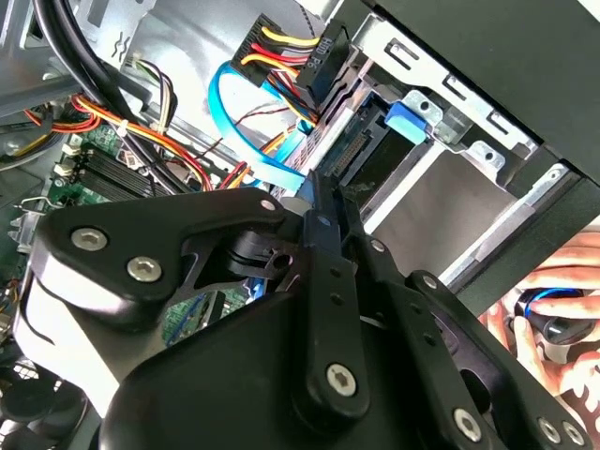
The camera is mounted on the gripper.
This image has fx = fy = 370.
Query: Does point [360, 266] appear closer to the camera than point [212, 363] in this picture?
Result: Nope
Query: Point [307, 390] is how far from the camera (cm)? Just the number.
Result: 6.1
Query: Point [430, 217] vs point [263, 380]: how much deeper into the scene is the first (cm)? Just the number.
Result: 17.9
Query: Which is the more faraway one, point [296, 319] or point [25, 69]?
Result: point [25, 69]
Query: dist point [263, 380] to point [212, 363] (cm)? Just the number.
Result: 1.0
Query: what's the real distance point [307, 390] to point [25, 69]
Measure in cm. Just the number.
Result: 23.5
